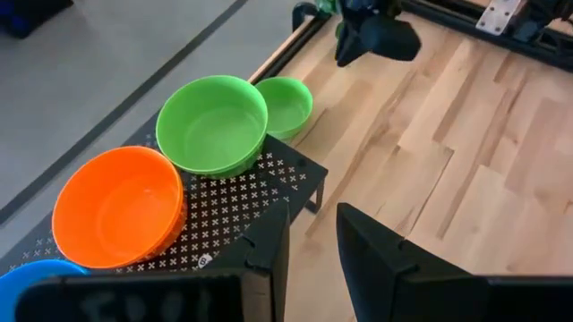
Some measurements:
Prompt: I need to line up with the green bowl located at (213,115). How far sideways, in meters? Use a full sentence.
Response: The lateral shift required before the jaws line up with the green bowl located at (213,115) is 0.103 meters to the left.

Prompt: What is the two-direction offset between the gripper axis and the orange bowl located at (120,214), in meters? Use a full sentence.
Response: To center the orange bowl located at (120,214) on the tool axis, the gripper moves 0.192 meters to the left and 0.101 meters down.

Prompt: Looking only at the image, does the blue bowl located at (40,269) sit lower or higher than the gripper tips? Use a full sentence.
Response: In the image, the blue bowl located at (40,269) appears lower than the gripper tips.

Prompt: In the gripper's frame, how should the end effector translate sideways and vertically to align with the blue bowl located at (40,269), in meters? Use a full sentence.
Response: The in-plane displacement from the gripper axis to the blue bowl located at (40,269) amounts to 0.224 meters to the left and 0.115 meters down.

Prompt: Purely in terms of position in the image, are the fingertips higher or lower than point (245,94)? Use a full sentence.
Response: The fingertips are lower in the image.

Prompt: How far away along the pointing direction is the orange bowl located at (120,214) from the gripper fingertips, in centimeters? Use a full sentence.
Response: Along where the gripper points, the separation between its tips and the orange bowl located at (120,214) is 17.4 centimeters.

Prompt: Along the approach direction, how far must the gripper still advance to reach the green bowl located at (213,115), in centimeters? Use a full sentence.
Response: In the pointing direction, the distance still to close between the jaws and the green bowl located at (213,115) is 25.6 centimeters.

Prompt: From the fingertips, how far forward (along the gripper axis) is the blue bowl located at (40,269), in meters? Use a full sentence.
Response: To be level with the blue bowl located at (40,269), the gripper must still advance 0.103 meters.

